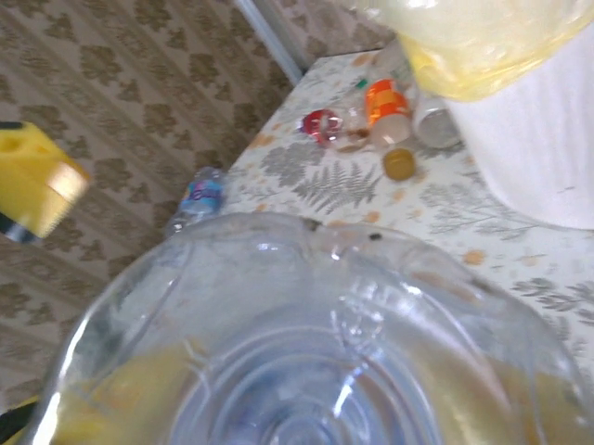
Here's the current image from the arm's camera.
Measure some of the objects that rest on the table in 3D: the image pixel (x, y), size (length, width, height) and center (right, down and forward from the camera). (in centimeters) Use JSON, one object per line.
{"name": "yellow bottle cap", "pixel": [399, 164], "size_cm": [3.6, 1.9, 4.2], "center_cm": [13.2, -7.1, 45.6]}

